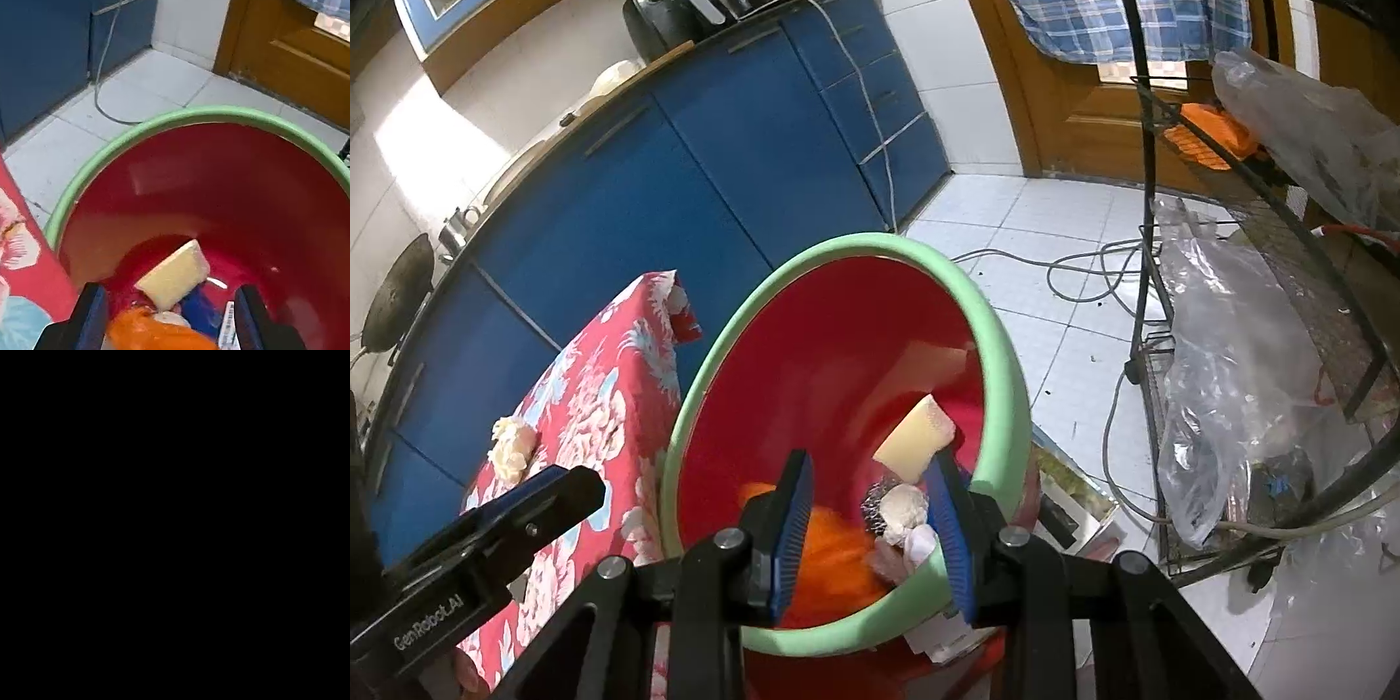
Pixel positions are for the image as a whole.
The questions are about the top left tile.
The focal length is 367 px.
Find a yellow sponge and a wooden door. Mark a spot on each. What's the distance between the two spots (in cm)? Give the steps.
Yellow sponge: at (173, 273), depth ~ 43.6 cm
Wooden door: at (271, 18), depth ~ 113.3 cm
Offset across the image ~ 79.0 cm
Depth offset = 113.3 - 43.6 = 69.7 cm
Total distance = sqrt(offset across the image**2 + depth offset**2) = sqrt(79.0**2 + 69.7**2) = 105.4 cm
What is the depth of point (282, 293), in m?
0.410
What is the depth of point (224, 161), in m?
0.329
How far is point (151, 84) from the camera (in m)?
1.264
